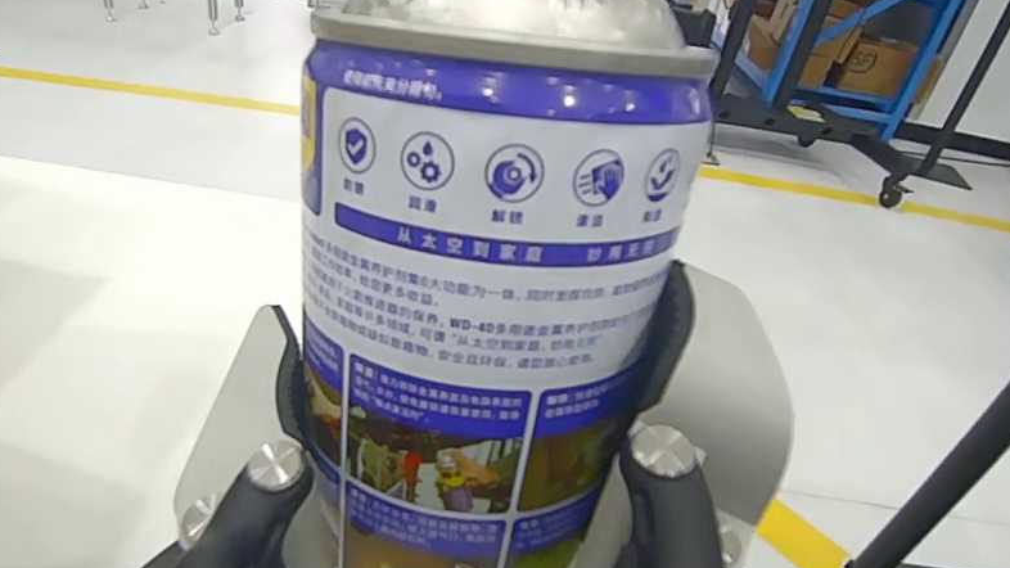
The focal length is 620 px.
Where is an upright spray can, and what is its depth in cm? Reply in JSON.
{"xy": [496, 300], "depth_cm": 7.9}
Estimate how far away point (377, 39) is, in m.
0.074
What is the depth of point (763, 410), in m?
0.081
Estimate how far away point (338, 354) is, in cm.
9.2
